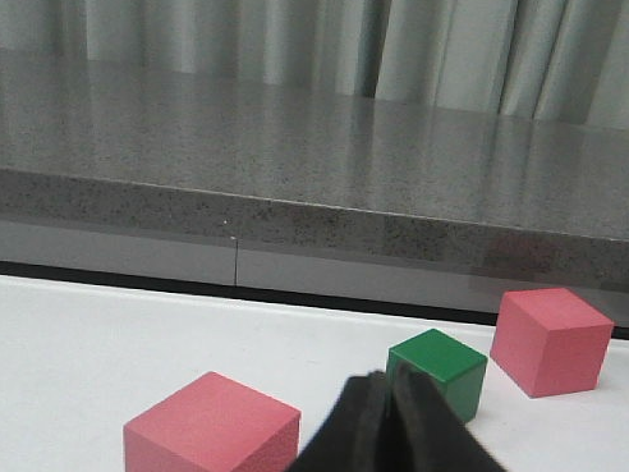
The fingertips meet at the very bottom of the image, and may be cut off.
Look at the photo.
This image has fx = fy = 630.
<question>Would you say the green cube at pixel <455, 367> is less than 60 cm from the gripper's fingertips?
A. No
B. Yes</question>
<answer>B. Yes</answer>
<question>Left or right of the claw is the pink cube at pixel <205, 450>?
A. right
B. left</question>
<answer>B. left</answer>
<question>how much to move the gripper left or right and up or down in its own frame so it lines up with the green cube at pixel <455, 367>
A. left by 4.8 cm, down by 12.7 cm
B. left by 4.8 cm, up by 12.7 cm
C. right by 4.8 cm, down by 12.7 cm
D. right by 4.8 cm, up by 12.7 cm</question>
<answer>C. right by 4.8 cm, down by 12.7 cm</answer>
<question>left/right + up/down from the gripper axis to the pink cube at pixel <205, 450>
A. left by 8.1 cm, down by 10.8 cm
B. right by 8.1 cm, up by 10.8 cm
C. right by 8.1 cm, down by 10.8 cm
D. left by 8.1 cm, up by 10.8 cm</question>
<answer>A. left by 8.1 cm, down by 10.8 cm</answer>
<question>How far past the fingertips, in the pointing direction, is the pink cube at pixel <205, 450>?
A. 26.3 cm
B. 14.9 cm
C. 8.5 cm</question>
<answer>B. 14.9 cm</answer>
